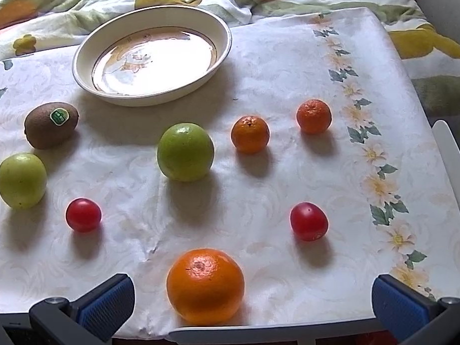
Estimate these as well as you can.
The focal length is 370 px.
Distance from camera: which is greater, the kiwi or the cream plate? Reply in plain English.
The cream plate is further.
What width must the gripper clear to close on the red tomato at (308,219)? Reply in plain English.
Roughly 2.9 centimetres.
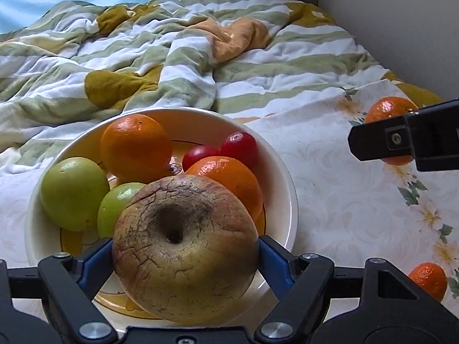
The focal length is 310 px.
Distance from camera: which is greater, the large apple at (184,240) or the small orange at (134,145)? Reply in plain English.
The small orange is further.
What width must the gripper clear to close on the large apple at (184,240)? Reply in plain English.
Roughly 6.0 centimetres.
